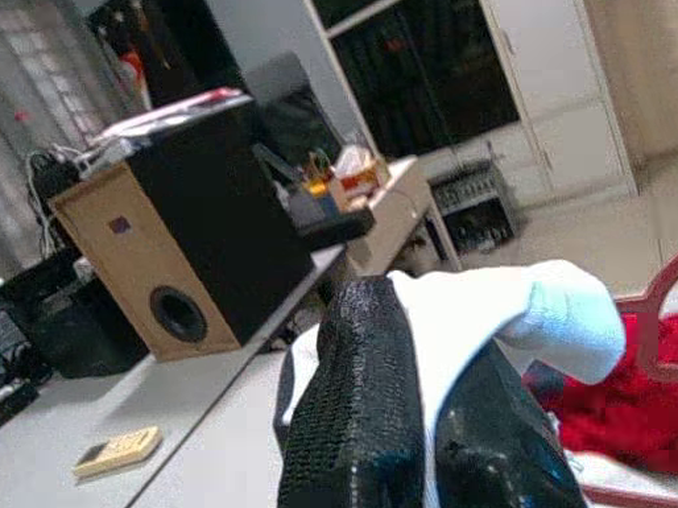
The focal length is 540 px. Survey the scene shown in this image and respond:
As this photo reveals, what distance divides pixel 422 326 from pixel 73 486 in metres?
0.804

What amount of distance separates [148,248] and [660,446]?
0.745 m

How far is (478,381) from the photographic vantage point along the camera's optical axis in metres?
0.068

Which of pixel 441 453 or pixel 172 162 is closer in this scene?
pixel 441 453

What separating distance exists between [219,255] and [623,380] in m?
0.655

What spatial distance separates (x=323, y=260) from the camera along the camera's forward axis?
1092mm

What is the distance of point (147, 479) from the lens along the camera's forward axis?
660 millimetres

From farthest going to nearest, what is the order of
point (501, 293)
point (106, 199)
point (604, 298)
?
point (106, 199) > point (604, 298) > point (501, 293)

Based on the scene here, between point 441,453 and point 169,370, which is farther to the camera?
point 169,370

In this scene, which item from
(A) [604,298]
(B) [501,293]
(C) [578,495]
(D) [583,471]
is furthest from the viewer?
(D) [583,471]

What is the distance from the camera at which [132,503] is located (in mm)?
629

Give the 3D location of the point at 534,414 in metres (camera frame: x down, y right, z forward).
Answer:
(0.020, 0.024, 0.066)

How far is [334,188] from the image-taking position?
1284 millimetres

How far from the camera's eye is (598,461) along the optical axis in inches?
13.92

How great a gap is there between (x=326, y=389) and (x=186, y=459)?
67.0 centimetres

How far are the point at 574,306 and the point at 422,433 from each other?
0.052 metres

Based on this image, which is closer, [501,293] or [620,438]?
[501,293]

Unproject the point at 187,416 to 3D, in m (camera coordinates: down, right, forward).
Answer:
(0.230, -0.213, 0.761)

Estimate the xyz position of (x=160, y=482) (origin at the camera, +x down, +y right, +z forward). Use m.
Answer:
(0.273, -0.214, 0.642)

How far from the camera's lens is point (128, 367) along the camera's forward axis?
3.341 feet

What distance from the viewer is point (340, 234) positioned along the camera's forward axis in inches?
44.25

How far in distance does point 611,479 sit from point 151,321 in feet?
2.612

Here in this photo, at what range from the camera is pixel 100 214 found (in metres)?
0.881
